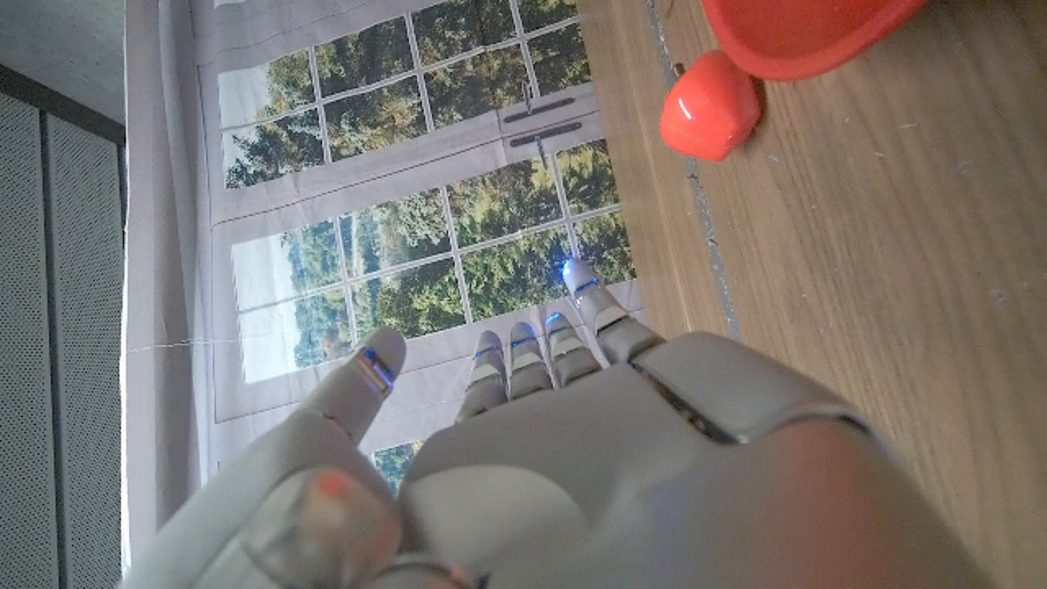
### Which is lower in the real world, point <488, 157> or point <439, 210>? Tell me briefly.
It's point <488, 157>.

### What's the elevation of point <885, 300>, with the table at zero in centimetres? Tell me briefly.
It's 0.0 cm up.

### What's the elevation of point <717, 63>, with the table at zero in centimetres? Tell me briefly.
It's 2.5 cm up.

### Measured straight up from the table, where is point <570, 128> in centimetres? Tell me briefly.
It's 5.2 cm up.

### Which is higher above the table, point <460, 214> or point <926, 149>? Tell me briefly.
It's point <460, 214>.

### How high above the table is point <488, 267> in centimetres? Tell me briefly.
It's 23.3 cm up.

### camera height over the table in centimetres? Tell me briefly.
It's 16.4 cm up.

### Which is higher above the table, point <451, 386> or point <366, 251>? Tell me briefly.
It's point <366, 251>.

